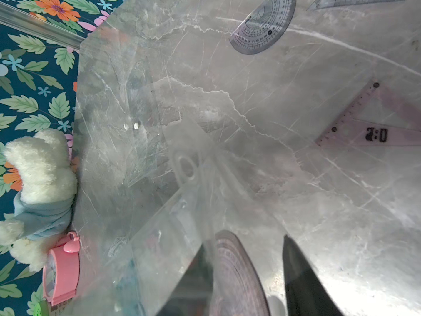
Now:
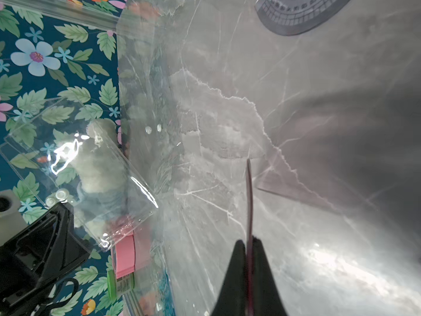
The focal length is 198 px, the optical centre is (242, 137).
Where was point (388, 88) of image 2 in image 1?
[295, 76]
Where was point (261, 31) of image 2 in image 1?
[232, 52]
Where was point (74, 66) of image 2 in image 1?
[24, 75]
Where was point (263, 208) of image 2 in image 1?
[233, 156]
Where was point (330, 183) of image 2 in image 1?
[272, 126]
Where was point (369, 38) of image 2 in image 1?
[286, 56]
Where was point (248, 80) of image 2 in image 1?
[223, 79]
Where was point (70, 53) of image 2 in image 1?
[22, 62]
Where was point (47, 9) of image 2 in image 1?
[2, 17]
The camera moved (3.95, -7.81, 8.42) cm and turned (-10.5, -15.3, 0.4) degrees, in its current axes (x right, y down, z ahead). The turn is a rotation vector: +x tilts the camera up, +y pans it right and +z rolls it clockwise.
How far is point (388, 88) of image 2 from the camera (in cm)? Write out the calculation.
In image 1: (295, 76)
Lens distortion: small
Without the rotation = (295, 76) rotated by (10.5, 15.3, -0.4) degrees = (365, 22)
Disparity in y = 22 − 88 = -66 px
Pixels from centre = 22 − 137 = -115 px
Depth = (focal length × move down − pixels from centre × move ahead) / disparity = (198 × (-7.81) − (-115) × 8.42) / (-66) = (-1546.38 − (-968.3)) / (-66) = -578.08 / (-66) = 8.8 cm
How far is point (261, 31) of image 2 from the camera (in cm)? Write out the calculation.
In image 1: (232, 52)
Lens distortion: small, but non-square pixels can throw off triangulation
Depth ≈ 15.7 cm
